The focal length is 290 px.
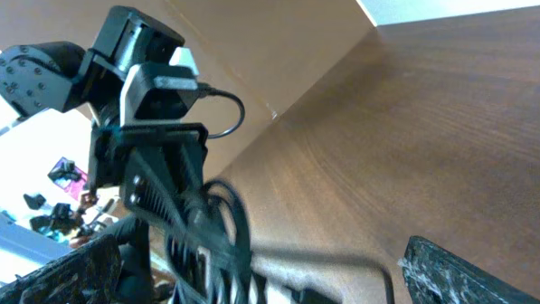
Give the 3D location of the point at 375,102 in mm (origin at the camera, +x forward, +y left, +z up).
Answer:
(596, -213, 100)

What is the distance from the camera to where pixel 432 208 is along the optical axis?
1.123 ft

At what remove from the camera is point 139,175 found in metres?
0.225

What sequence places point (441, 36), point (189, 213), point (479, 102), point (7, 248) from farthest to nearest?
point (441, 36) → point (479, 102) → point (7, 248) → point (189, 213)

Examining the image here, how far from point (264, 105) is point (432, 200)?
2.128 ft

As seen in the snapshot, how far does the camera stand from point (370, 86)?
0.661m

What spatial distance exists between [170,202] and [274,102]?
74.8cm

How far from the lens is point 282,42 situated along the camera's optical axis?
2.853 ft

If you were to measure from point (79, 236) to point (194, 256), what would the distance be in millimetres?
2396

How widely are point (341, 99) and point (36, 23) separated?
31.67 inches

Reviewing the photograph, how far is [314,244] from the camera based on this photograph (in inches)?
17.26

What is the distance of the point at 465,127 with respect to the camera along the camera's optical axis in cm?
39.1

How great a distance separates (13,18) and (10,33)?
3.8 centimetres

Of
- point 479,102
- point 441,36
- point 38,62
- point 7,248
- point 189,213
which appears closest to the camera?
point 189,213

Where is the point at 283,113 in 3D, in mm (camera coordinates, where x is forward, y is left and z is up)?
(948, -43, 124)

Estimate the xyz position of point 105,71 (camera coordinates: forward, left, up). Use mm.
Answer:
(282, 162, 79)

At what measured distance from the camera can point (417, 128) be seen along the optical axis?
457 mm

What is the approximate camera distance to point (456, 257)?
0.078 metres

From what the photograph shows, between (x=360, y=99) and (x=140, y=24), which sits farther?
(x=360, y=99)

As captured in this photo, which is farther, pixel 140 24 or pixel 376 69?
pixel 376 69

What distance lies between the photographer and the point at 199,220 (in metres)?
0.212

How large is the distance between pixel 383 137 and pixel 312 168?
0.152m
